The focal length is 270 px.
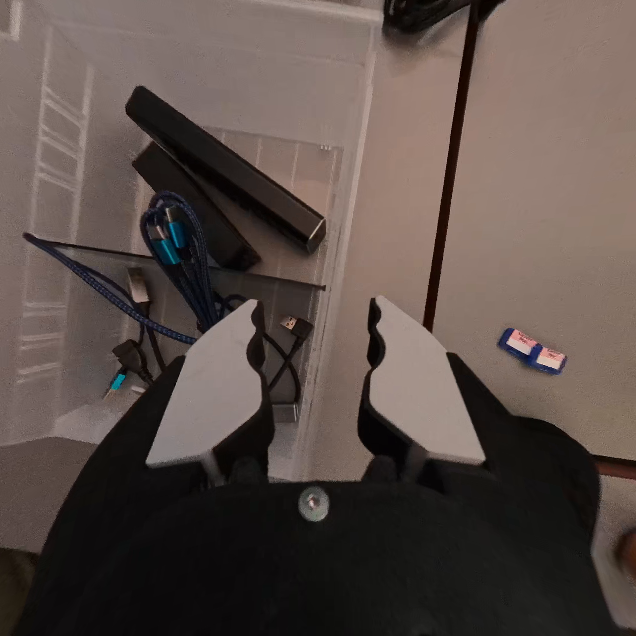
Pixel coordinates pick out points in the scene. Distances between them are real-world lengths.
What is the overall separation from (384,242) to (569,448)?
0.838ft

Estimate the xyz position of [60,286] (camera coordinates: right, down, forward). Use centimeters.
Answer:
(-18.7, -2.3, 19.4)

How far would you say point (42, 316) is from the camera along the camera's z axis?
185 millimetres

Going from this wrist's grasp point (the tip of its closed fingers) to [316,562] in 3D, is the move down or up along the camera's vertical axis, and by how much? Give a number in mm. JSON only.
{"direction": "down", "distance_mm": 47}

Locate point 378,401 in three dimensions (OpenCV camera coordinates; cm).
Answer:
(1.7, 2.4, 7.5)

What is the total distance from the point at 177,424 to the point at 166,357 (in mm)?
216

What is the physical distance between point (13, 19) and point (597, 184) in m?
0.457

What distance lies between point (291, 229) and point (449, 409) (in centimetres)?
16.4

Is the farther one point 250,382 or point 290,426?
point 290,426

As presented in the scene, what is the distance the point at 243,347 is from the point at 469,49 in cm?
34.1

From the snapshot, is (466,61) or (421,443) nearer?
(421,443)

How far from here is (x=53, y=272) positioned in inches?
7.40

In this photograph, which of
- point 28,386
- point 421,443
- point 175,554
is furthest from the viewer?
point 28,386

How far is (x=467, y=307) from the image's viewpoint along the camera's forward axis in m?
0.268

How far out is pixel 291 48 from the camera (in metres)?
0.169

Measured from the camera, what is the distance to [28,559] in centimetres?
38.7

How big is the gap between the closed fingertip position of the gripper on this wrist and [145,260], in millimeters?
199

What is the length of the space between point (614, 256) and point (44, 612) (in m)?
0.412

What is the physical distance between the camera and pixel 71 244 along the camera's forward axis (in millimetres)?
189

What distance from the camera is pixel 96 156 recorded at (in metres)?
0.206

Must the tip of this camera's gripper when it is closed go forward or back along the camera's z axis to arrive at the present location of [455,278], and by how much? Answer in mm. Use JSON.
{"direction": "forward", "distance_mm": 118}

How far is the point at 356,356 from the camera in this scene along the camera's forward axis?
257 mm

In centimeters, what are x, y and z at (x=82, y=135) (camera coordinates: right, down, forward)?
(-17.1, -13.3, 19.4)

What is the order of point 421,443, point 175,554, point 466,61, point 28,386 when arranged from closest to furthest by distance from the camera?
1. point 175,554
2. point 421,443
3. point 28,386
4. point 466,61

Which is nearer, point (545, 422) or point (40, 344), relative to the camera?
point (40, 344)

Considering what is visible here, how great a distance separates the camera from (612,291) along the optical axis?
0.264 m

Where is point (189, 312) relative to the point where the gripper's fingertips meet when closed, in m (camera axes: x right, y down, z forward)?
(-0.122, 0.002, 0.110)
